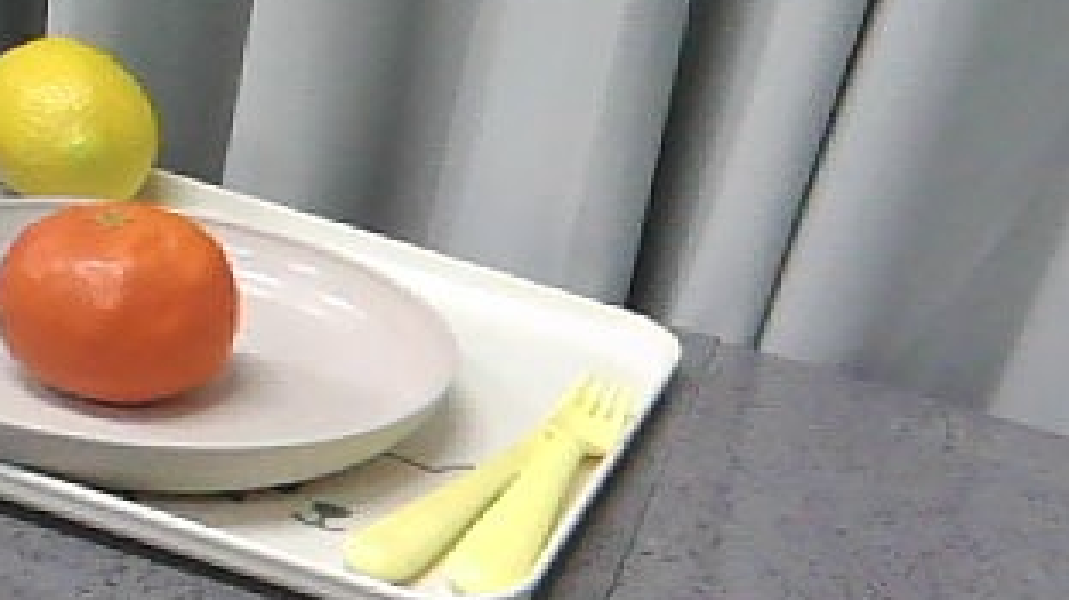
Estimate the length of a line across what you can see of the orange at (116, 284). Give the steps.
Physical span: about 6.4 cm
Opposite edges: (116, 204), (116, 402)
Span in pixels = 402 - 204 = 198 px
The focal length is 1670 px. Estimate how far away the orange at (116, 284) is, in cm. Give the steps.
Distance from the camera = focal length * physical span / span in pixels = 1670 * 6.4 / 198 = 54.0 cm
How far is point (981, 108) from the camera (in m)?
0.68
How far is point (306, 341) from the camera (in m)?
0.65
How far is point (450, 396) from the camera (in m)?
0.63
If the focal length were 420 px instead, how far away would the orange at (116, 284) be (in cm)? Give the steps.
Distance from the camera = focal length * physical span / span in pixels = 420 * 6.4 / 198 = 13.6 cm
